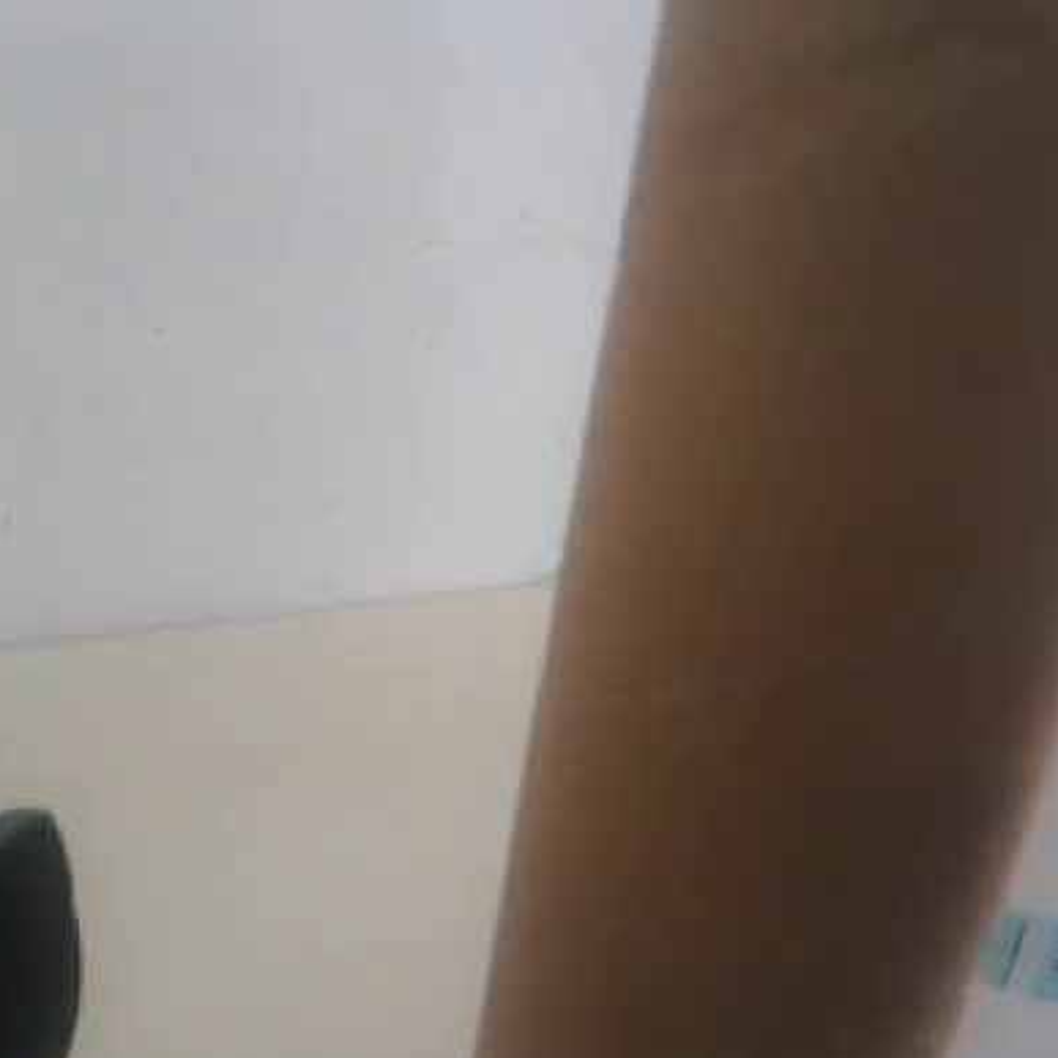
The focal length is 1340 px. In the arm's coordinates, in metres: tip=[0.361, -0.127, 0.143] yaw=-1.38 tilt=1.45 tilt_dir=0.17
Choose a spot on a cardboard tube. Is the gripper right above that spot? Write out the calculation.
Cardboard tube: pixel (936, 233)
Spot straight below the gripper: (642, 954)
Error right in the picture ≈ 0.008 m
Error up in the picture ≈ 0.004 m
Picture right, in the arm's axes = (cos(yaw), sin(yaw)) = (cos(-1.38), sin(-1.38)) = (0.190, -0.982)
Picture up, in the arm's axes = (-sin(yaw), cos(yaw)) = (0.982, 0.190)
Move = error right * picture right + error up * picture up = 0.008 * (0.190, -0.982) + 0.004 * (0.982, 0.190) = (0.005, -0.007) m
Target = tip + move = (0.361, -0.127) + (0.005, -0.007) = (0.366, -0.134) m
Length of the move = sqrt(0.005^2 + (-0.007)^2) = 0.009 m
Lined up (within 0.02 m)? 0.009 < 0.02, so yes
